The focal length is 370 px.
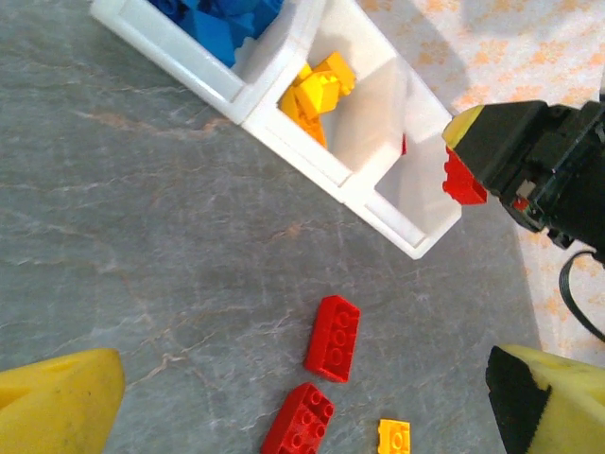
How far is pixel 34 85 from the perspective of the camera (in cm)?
22.6

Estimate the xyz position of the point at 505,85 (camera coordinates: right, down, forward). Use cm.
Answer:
(37.6, -25.8, 66.9)

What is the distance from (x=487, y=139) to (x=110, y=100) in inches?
10.12

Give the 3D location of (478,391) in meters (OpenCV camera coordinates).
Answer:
(0.231, 0.208, 0.471)

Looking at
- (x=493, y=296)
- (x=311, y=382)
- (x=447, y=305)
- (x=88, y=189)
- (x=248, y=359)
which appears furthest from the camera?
(x=493, y=296)

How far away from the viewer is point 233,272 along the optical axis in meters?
0.28

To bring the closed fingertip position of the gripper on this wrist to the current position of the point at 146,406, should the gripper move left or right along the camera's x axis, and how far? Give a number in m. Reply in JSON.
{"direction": "left", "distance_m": 0.090}

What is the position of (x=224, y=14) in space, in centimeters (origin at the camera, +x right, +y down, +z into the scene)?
(-6.0, -17.3, 29.9)

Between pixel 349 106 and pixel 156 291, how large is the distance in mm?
294

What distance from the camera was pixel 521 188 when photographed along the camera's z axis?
0.22m

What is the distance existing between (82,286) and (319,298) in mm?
190

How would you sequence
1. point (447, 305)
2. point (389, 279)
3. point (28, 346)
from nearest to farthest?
point (28, 346) → point (389, 279) → point (447, 305)

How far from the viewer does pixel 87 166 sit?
0.765 feet

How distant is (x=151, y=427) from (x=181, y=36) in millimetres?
252

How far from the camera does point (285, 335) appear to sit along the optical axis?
29.8cm

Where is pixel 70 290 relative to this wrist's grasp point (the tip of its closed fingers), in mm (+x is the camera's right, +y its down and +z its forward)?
(-130, 1, 115)

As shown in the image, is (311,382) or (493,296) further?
(493,296)

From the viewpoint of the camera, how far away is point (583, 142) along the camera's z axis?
0.670ft

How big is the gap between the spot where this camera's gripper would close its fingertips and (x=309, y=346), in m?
0.23

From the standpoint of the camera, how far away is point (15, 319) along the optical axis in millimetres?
189

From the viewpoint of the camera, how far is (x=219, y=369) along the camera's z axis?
25.3 cm

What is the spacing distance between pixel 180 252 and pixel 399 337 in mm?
253

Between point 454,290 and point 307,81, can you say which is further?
point 454,290

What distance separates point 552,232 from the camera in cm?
24.8

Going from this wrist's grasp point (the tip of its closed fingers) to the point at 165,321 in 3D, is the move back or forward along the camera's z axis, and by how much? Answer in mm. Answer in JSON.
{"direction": "forward", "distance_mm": 145}

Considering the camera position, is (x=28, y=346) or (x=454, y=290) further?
(x=454, y=290)

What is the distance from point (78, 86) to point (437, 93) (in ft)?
2.02
